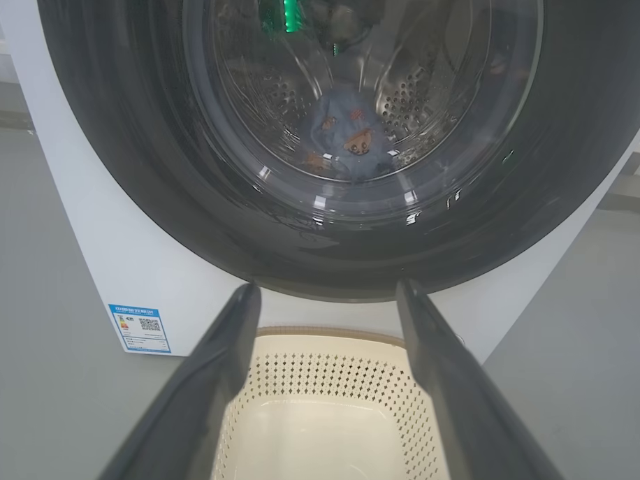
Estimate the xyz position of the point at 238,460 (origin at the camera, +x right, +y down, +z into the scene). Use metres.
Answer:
(-0.108, 0.294, 0.466)

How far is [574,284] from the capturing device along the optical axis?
2.642 ft

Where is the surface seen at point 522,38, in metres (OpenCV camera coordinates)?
(0.169, -0.168, 0.267)

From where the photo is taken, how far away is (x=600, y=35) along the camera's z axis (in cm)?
23.6

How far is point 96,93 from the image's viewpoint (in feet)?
0.864

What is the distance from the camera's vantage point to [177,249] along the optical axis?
1.330ft

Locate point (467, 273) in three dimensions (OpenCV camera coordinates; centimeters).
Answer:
(16.1, 3.7, 36.7)

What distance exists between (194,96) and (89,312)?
48.3cm

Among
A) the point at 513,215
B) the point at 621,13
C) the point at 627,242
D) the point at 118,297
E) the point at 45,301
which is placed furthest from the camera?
the point at 627,242

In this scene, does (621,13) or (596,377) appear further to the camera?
(596,377)

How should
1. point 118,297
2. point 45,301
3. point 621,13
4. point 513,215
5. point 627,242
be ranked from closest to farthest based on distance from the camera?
point 621,13, point 513,215, point 118,297, point 45,301, point 627,242

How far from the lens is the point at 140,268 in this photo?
425 mm

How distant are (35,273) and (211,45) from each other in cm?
61.3

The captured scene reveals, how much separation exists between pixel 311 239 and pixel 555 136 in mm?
250

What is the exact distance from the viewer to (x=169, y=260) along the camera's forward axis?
1.363ft

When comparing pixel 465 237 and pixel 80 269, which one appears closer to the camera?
pixel 465 237

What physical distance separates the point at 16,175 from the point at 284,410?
83.2 cm

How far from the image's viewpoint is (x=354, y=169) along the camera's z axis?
0.429 meters

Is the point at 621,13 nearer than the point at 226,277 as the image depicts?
Yes

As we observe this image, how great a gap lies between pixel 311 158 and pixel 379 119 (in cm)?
9.9

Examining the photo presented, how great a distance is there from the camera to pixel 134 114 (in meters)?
0.285

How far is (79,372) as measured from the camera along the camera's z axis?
1.730ft

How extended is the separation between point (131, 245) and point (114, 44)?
22.1 centimetres
